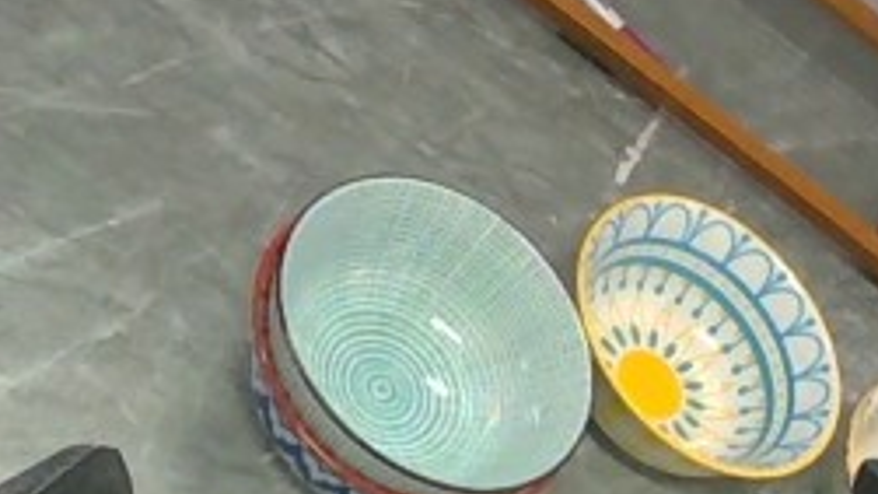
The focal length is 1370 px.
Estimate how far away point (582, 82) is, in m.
0.643
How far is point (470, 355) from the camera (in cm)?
46.0
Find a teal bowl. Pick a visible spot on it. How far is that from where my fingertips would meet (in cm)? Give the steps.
Where the fingertips would meet: at (507, 491), depth: about 14.9 cm
Teal bowl: at (425, 348), depth: about 45.8 cm
Ahead = object depth - fingertip depth = 45.8 - 14.9 = 30.9 cm
Right of the fingertips: about -2.5 cm
Down from the fingertips: about -0.8 cm
Total distance = sqrt(ahead^2 + right^2 + down^2) = sqrt(30.9^2 + (-2.5)^2 + (-0.8)^2) = 31.0 cm
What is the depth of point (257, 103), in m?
0.533
